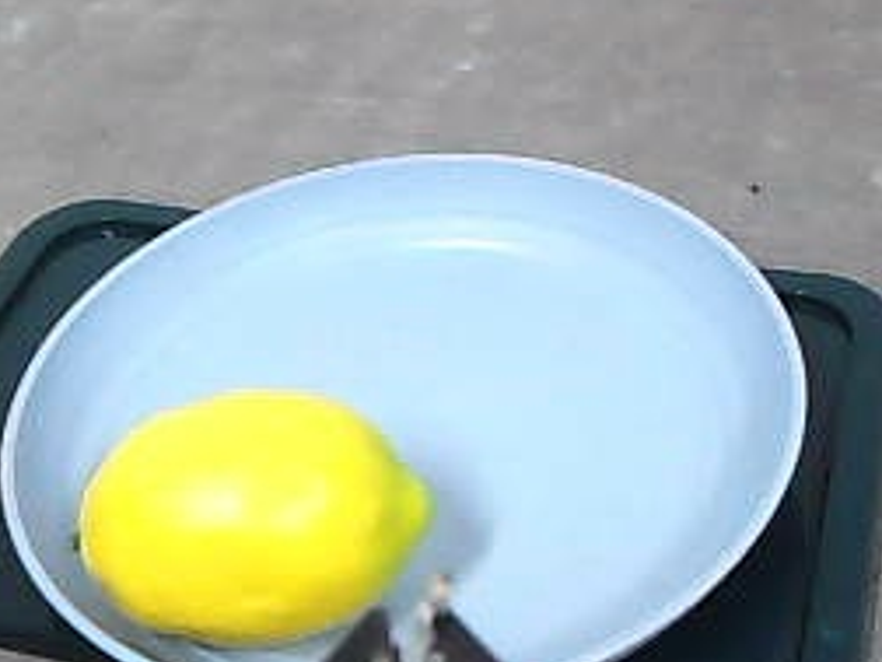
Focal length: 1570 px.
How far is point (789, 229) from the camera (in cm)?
47.1
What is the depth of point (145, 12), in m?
0.615
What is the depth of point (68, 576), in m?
0.368
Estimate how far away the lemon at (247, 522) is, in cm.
34.2
